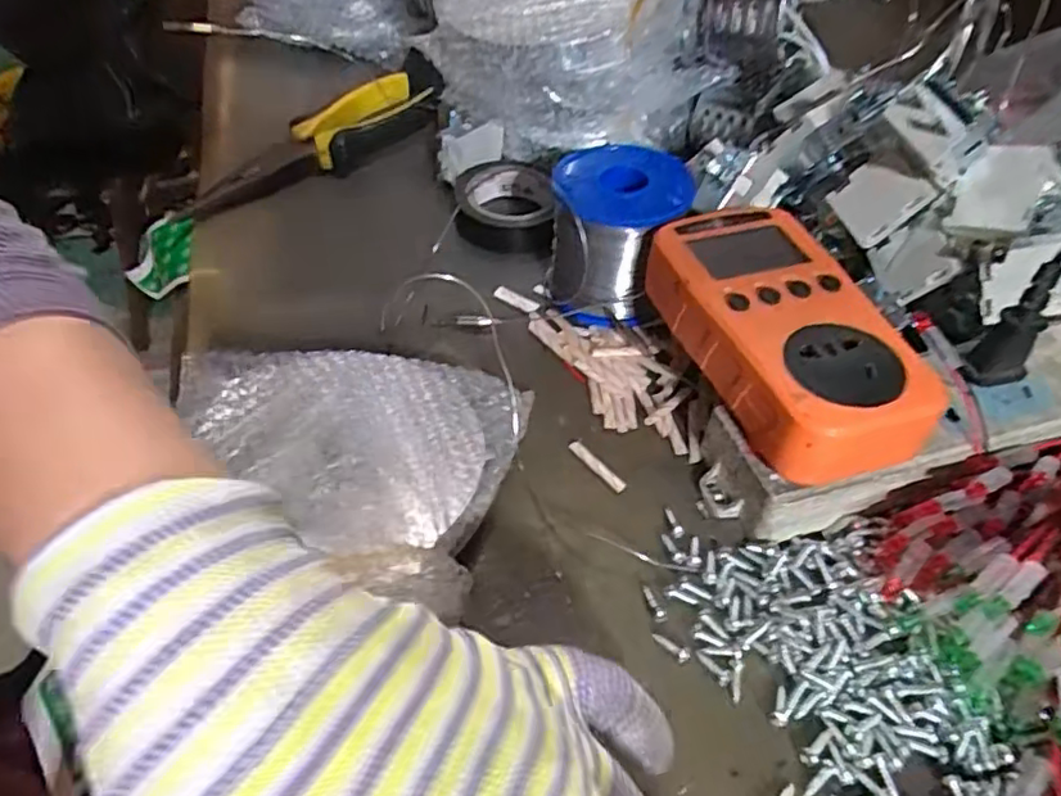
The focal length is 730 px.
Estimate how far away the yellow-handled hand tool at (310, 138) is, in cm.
44.6
